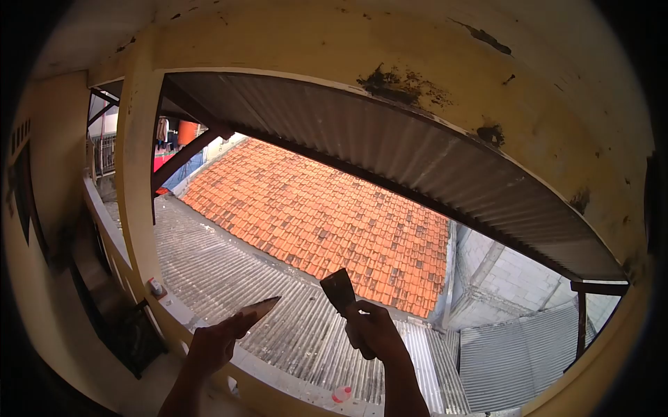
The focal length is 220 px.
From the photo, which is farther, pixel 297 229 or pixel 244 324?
pixel 297 229

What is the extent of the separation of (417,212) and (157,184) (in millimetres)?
5320

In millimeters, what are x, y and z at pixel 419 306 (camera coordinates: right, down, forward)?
(1588, 1833, 3432)

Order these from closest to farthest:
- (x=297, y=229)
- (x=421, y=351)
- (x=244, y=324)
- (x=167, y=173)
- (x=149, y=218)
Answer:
1. (x=244, y=324)
2. (x=149, y=218)
3. (x=167, y=173)
4. (x=421, y=351)
5. (x=297, y=229)

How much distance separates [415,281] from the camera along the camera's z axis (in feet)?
12.683

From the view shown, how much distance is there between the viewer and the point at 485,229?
1138 millimetres

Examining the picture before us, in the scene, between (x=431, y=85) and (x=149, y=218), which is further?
(x=149, y=218)

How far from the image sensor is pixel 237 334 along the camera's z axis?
0.317 meters

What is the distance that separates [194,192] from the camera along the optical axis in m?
4.377

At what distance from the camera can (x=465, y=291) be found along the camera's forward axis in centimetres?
351.9

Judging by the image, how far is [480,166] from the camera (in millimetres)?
598

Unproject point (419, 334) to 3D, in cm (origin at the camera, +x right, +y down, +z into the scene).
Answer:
(141.6, 210.3, 285.7)

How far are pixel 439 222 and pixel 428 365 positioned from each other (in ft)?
12.313

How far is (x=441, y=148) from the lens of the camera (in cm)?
65.9

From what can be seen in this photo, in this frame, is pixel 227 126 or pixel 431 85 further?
pixel 227 126

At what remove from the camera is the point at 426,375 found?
2.013 meters

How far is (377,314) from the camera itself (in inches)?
13.62

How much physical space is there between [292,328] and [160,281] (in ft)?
6.031

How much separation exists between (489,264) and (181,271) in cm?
497.4

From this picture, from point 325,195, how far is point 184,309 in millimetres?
4300

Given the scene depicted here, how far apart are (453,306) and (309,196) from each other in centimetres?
401.6

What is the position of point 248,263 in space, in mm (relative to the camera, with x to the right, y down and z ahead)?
(-1393, 949, 3287)

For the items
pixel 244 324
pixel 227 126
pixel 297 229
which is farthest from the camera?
pixel 297 229
